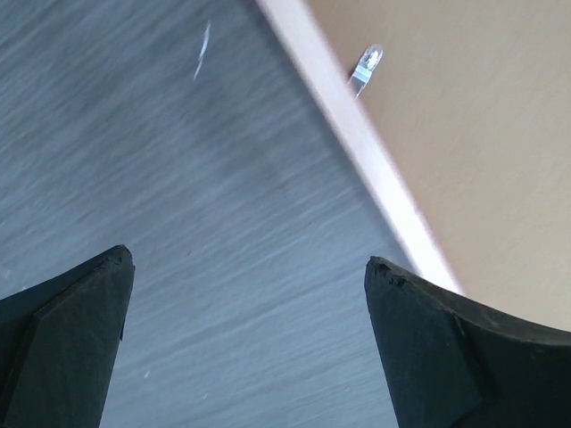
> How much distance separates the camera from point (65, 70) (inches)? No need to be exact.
7 inches.
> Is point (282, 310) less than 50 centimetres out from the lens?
Yes.
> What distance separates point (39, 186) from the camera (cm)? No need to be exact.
20 centimetres.
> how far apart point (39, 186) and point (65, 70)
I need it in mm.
68 millimetres.
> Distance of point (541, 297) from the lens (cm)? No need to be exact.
24 centimetres.
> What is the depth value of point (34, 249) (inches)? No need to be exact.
9 inches.
